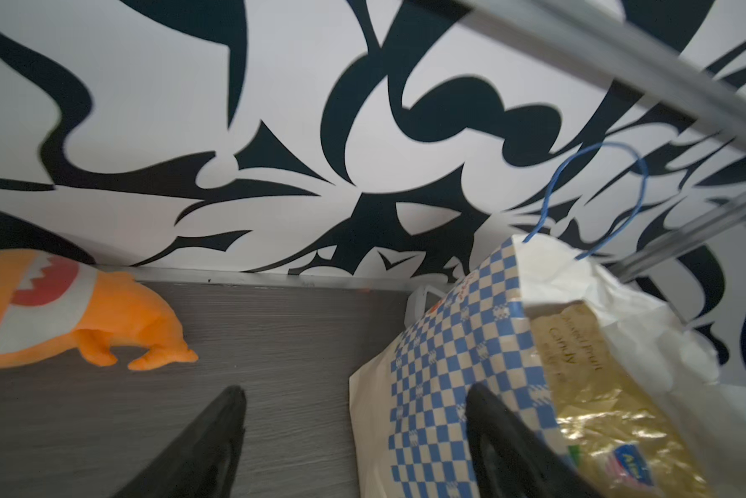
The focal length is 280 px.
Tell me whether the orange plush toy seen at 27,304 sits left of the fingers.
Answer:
Yep.
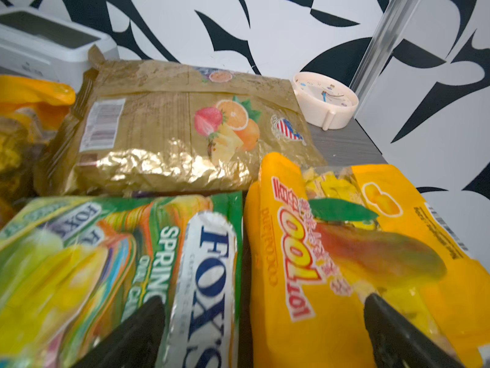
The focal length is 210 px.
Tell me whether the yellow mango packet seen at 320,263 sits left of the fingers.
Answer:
Nope.
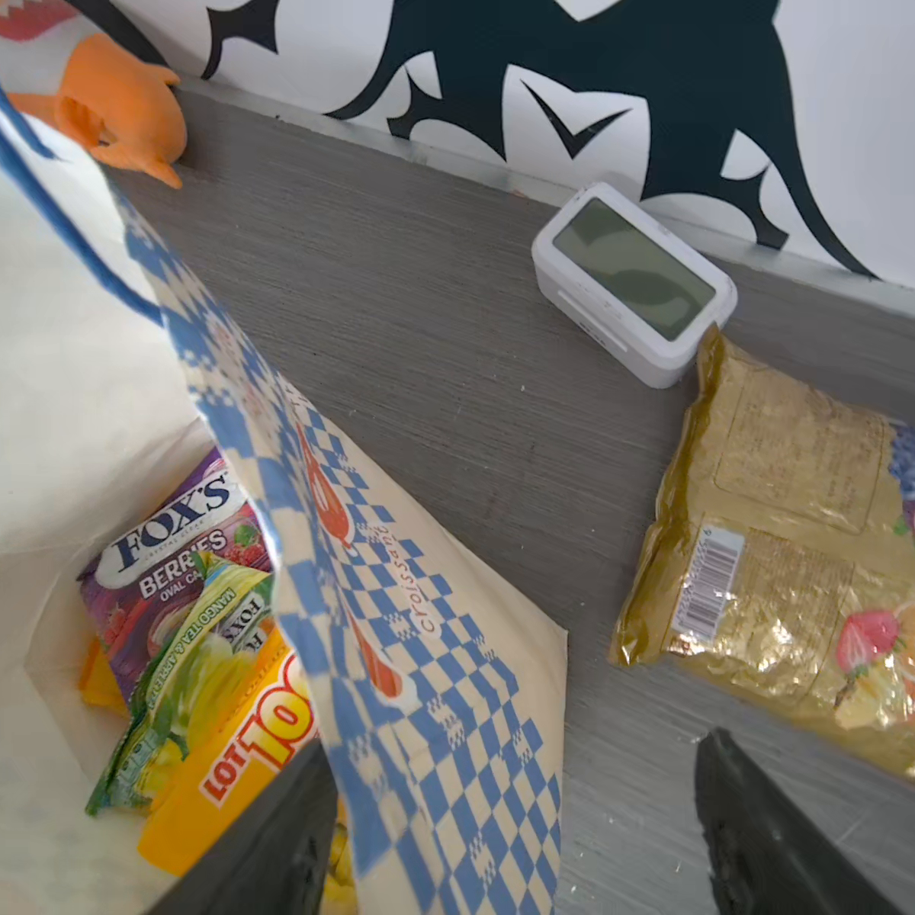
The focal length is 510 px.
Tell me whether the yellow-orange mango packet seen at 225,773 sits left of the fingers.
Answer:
Yep.
